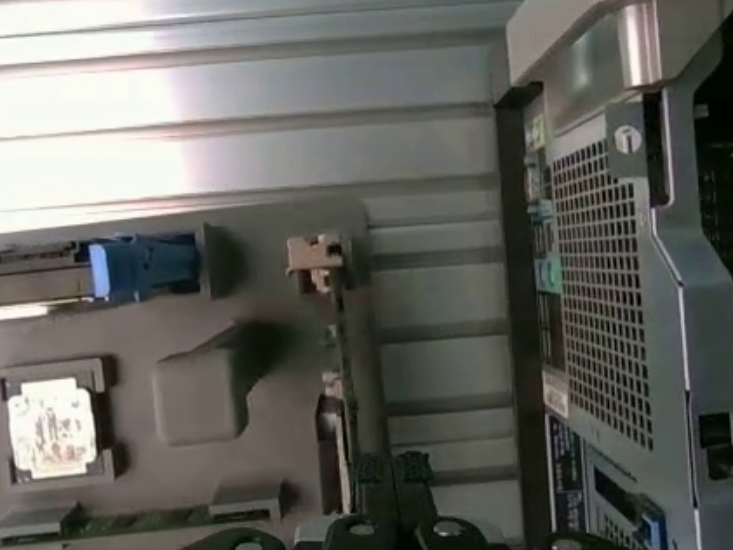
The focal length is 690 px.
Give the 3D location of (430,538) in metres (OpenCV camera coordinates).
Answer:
(0.010, 0.040, 0.105)

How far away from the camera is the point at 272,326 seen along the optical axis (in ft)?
1.19

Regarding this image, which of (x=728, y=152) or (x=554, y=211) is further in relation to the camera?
(x=728, y=152)

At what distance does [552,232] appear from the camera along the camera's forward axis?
32.3 cm

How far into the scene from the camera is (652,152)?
223mm

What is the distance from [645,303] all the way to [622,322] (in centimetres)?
2.1

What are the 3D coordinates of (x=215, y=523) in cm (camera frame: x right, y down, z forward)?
(-7.7, 12.6, 35.1)

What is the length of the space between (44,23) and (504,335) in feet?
0.99

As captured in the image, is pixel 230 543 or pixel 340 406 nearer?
pixel 230 543

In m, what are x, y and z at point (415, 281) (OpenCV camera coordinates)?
(0.026, 0.003, 0.373)

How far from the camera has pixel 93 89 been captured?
36.4 centimetres

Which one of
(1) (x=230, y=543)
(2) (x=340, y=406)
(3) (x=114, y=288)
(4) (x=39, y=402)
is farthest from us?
(4) (x=39, y=402)

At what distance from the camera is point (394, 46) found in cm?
36.8

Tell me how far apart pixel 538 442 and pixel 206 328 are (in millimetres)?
184

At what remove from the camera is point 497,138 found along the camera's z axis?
0.36 metres

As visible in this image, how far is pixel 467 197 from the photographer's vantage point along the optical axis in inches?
14.64

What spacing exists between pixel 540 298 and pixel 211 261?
0.17 metres

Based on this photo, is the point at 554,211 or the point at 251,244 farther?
the point at 251,244

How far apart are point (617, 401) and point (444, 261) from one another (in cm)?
13.3

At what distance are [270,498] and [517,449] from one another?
13.0 centimetres

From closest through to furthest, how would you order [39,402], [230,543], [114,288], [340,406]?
[230,543]
[114,288]
[340,406]
[39,402]

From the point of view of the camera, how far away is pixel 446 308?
37.4cm

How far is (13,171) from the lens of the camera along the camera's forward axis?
1.192 feet
